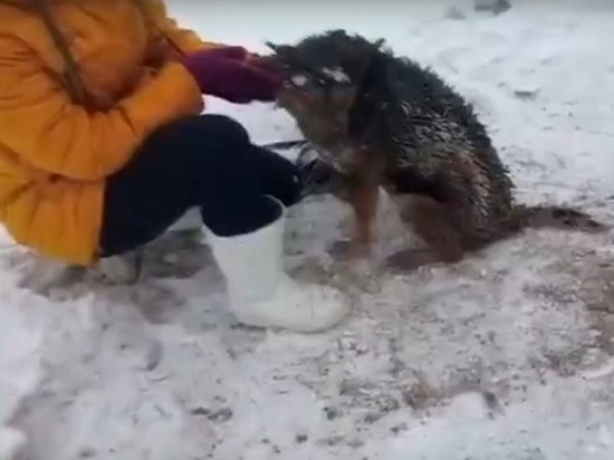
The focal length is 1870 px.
[request] The pink glove at (231, 75) — depth, in meters? Just the number.
[reply] 4.03
[request] Along the viewing direction, how far away is the black legging at (194, 182), in meters? Just the number.
[reply] 3.87
[request] how far away is the point at (207, 68) from the white snow boot at (272, 284)
(in meters) Just the number.
[reply] 0.51
[request] In three-dimensional space, how far apart are the black legging at (194, 182) and the pink glove at (231, 75), in meters? Just the number.
[reply] 0.29
[request] Tell me the distance from the viewpoint to the white snow boot at (272, 284). (in meters) Just the number.
[reply] 3.91
[request] I want to know how far the point at (94, 286) is from the camera. (in meters) Just the number.
[reply] 4.07
